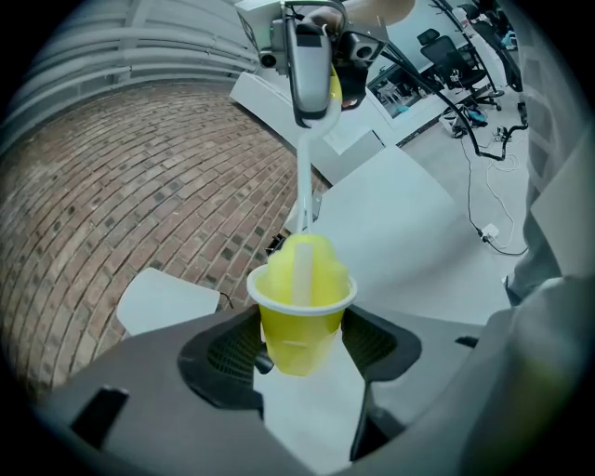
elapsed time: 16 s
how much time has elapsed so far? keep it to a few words 16 s
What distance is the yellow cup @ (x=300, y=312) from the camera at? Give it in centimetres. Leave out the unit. 5.8
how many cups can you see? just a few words one cup
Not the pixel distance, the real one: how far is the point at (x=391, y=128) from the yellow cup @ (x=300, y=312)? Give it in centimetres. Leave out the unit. 280.2
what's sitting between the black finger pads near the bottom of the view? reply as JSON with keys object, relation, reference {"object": "yellow cup with white rim", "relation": "between", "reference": "black finger pads"}
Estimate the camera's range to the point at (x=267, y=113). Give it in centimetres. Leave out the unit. 97.9
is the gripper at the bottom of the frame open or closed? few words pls closed on a cup
